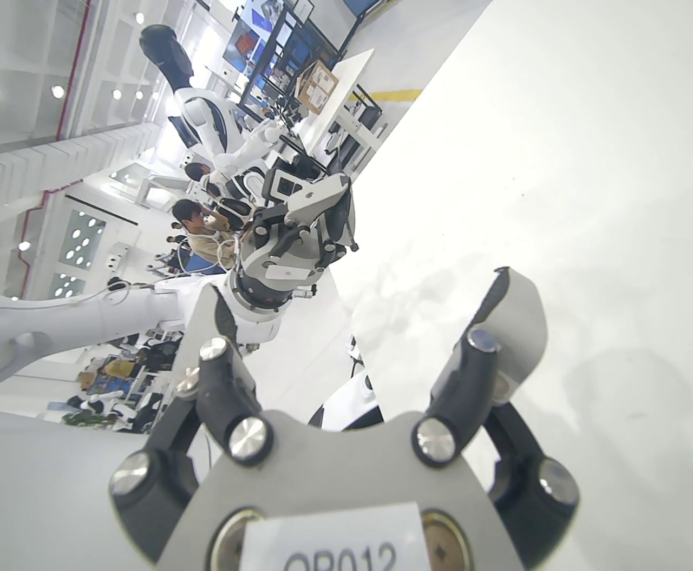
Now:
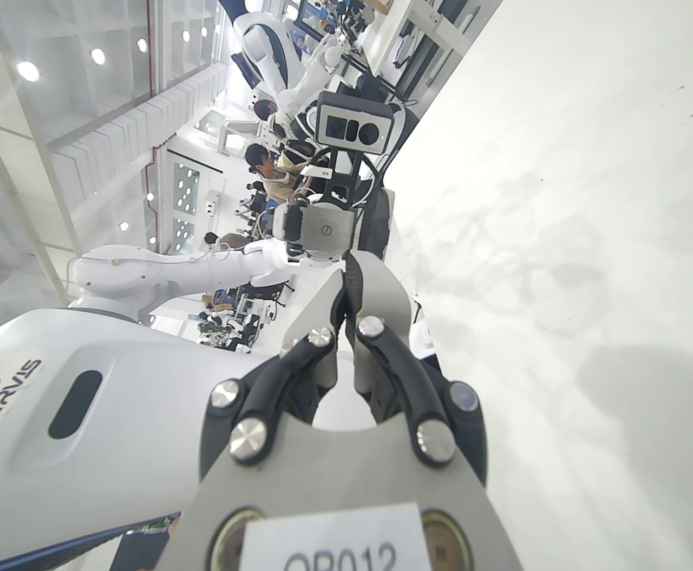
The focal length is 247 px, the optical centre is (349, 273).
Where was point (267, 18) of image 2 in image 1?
[211, 95]
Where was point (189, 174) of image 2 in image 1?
[90, 224]
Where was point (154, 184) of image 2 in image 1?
[34, 231]
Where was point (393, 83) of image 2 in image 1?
[324, 164]
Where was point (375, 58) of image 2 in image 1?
[309, 143]
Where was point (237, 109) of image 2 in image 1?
[167, 166]
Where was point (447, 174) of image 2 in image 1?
[376, 230]
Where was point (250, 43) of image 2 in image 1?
[191, 110]
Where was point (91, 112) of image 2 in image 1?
out of view
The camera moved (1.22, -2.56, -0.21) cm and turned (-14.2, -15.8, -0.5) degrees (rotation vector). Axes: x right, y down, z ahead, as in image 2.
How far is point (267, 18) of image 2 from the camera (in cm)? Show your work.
Match in image 1: (211, 95)
Lens distortion: too large to triangulate
Depth ~ 114.6 cm
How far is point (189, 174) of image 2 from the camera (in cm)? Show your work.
Match in image 1: (90, 224)
Lens distortion: too large to triangulate
Depth ~ 477.6 cm
